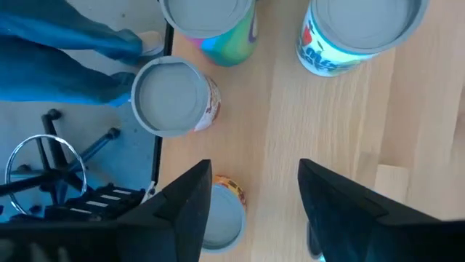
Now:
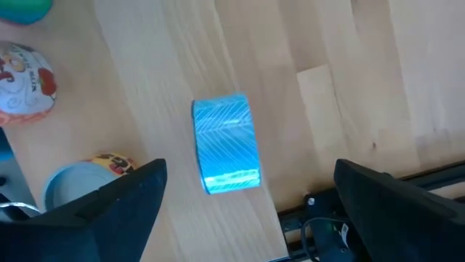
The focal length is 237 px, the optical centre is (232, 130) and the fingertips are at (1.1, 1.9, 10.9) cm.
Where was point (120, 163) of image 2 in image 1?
[241, 195]
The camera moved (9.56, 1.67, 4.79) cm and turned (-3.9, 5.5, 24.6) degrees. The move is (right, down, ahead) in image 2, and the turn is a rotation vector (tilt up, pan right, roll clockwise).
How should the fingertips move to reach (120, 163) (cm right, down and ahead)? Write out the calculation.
In image 1: (241, 195)
Lens distortion: small
With the camera's turn undone = (241, 195) rotated by (3.9, -5.5, -24.6) degrees = (241, 174)
Disparity in x = 241 - 120 = 121 px
Pixels from centre = 241 - 232 = 9 px
Depth = (focal length * move right - pixels from centre * move ahead) / disparity = (237 * 9.56 - 9 * 4.79) / 121 = (2265.72 - 43.11) / 121 = 2222.61 / 121 = 18.4 cm
Right of the camera = (x - centre x) * depth / focal length = (120 - 232) * 18.4 / 237 = -8.7 cm
Down from the camera = (y - centre y) * depth / focal length = (163 - 130) * 18.4 / 237 = 2.6 cm
From the fingertips = (right, down, depth) - fingertips = (-8.7, 2.6, 18.4) - (1.1, 1.9, 10.9) = (-9.8, 0.7, 7.5) cm
Is that point where the fingertips would close? no
